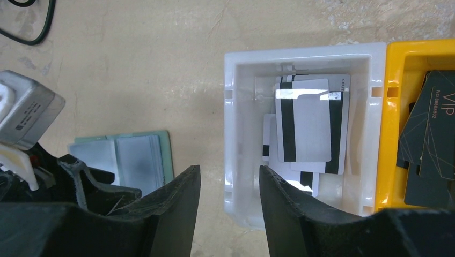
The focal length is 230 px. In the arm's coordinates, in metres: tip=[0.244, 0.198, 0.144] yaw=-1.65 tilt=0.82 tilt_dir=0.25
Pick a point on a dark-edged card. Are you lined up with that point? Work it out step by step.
Dark-edged card: pixel (438, 155)
Going straight down, the gripper lands at: (265, 150)
Gap right in the picture ≈ 0.160 m
Gap up in the picture ≈ 0.002 m
Picture right, in the arm's axes = (cos(yaw), sin(yaw)) = (cos(-1.65), sin(-1.65)) = (-0.079, -0.997)
Picture up, in the arm's axes = (-sin(yaw), cos(yaw)) = (0.997, -0.079)
Move = gap right × picture right + gap up × picture up = 0.160 × (-0.079, -0.997) + 0.002 × (0.997, -0.079) = (-0.011, -0.160) m
Target = tip + move = (0.244, 0.198) + (-0.011, -0.160) = (0.233, 0.038) m
Length of the move = √((-0.011)² + (-0.160)²) = 0.160 m
Lined up (within 0.02 m)? 0.160 ≥ 0.02, so no
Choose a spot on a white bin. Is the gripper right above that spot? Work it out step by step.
White bin: pixel (253, 68)
Going straight down, the gripper lands at: (265, 150)
Gap right in the picture ≈ 0.001 m
Gap up in the picture ≈ 0.079 m
Picture right, in the arm's axes = (cos(yaw), sin(yaw)) = (cos(-1.65), sin(-1.65)) = (-0.079, -0.997)
Picture up, in the arm's axes = (-sin(yaw), cos(yaw)) = (0.997, -0.079)
Move = gap right × picture right + gap up × picture up = 0.001 × (-0.079, -0.997) + 0.079 × (0.997, -0.079) = (0.079, -0.007) m
Target = tip + move = (0.244, 0.198) + (0.079, -0.007) = (0.323, 0.191) m
Length of the move = √(0.079² + (-0.007)²) = 0.079 m
Lined up (within 0.02 m)? 0.079 ≥ 0.02, so no
